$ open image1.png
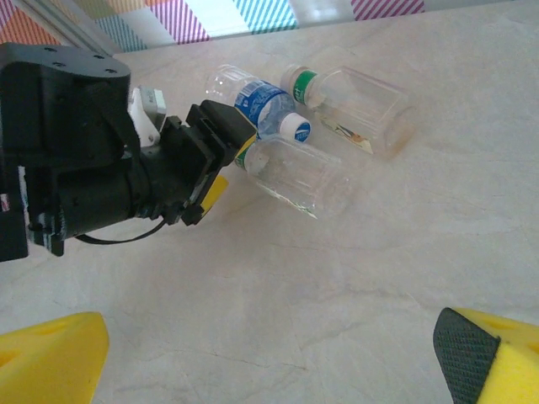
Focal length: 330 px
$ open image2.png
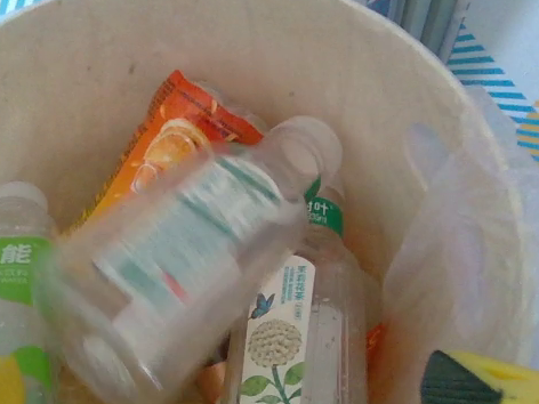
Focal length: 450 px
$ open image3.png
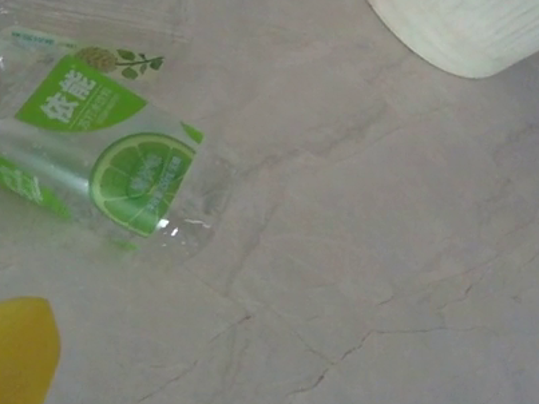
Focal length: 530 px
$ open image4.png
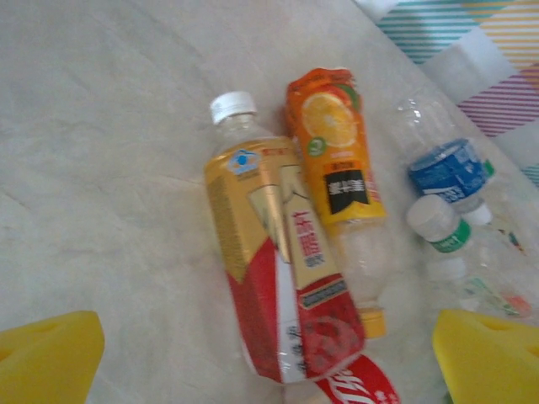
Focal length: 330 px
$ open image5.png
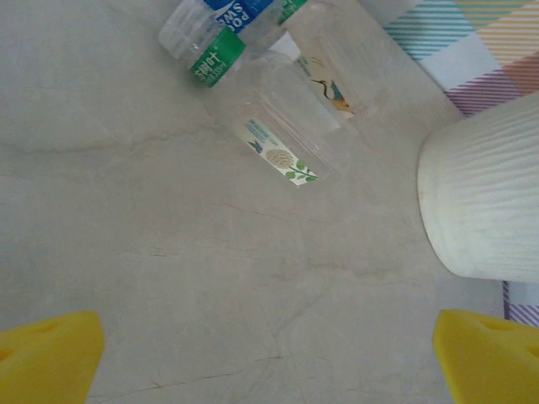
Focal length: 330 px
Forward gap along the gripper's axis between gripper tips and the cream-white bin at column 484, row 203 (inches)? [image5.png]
About 10.2 inches.
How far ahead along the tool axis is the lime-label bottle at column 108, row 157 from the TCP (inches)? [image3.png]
About 4.8 inches.
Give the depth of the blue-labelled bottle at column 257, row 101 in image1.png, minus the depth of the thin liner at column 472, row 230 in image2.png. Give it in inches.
8.6 inches.
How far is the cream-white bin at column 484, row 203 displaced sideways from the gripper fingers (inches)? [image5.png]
9.6 inches to the right.
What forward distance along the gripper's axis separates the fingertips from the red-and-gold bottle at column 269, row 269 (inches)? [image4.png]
About 3.2 inches.
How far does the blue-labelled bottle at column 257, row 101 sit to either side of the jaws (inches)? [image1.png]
0.5 inches to the left.
